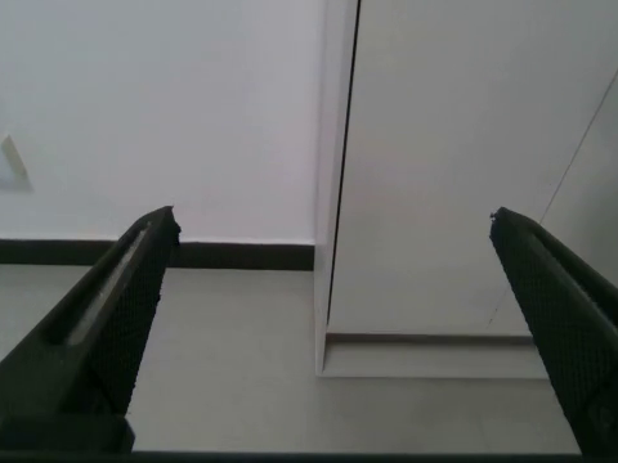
Operator: Range to point (298, 21) in inches? No need to be exact. Digits only.
Robot: 20
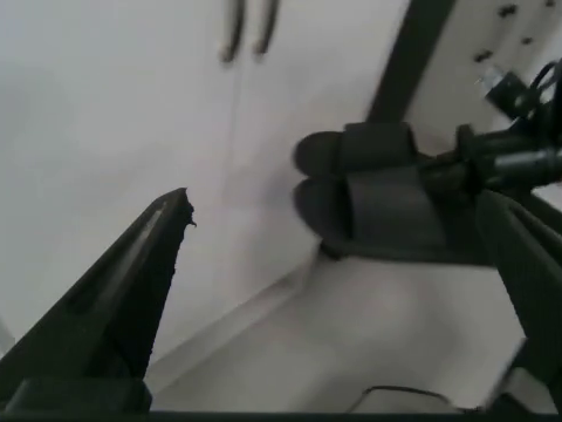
Operator: Range to point (262, 368) in inches? No need to be exact. Digits only.
Robot: 28
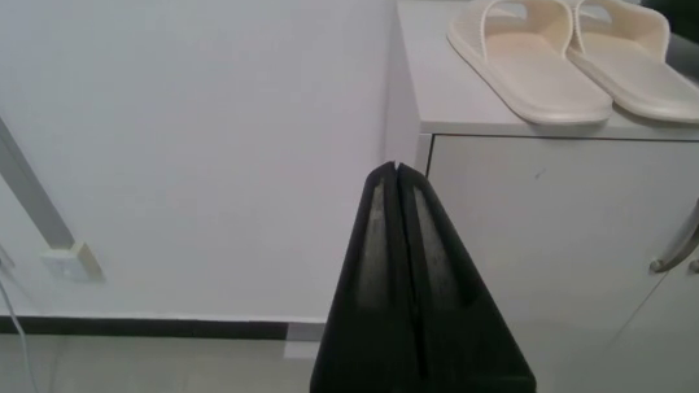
Operator: Range to point (245, 230) in inches? No need to be exact. Digits only.
Robot: 25
